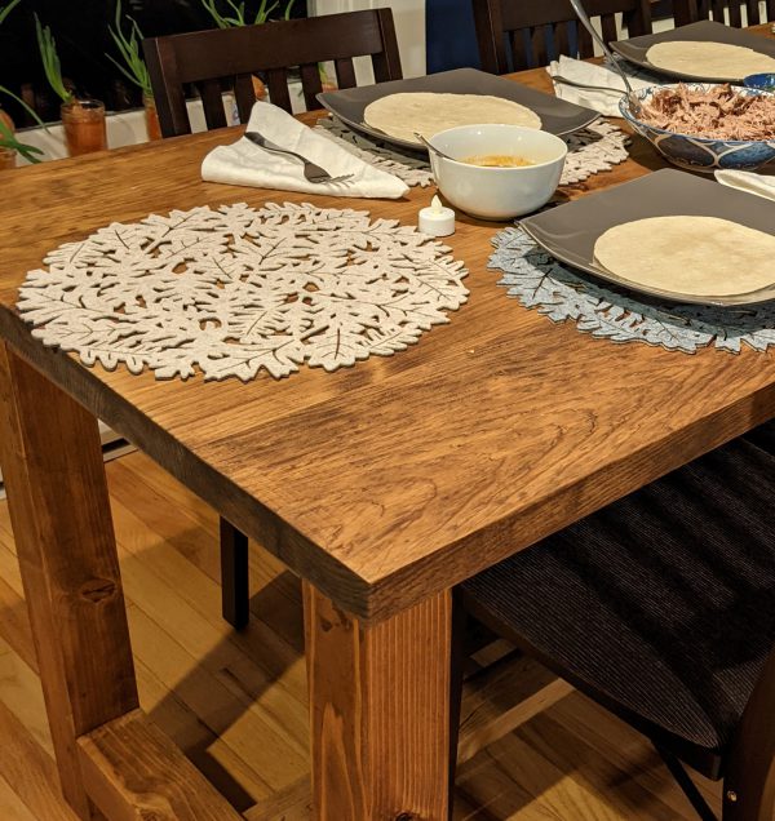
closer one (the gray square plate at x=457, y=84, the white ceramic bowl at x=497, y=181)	the white ceramic bowl
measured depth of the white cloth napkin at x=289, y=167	6 ft
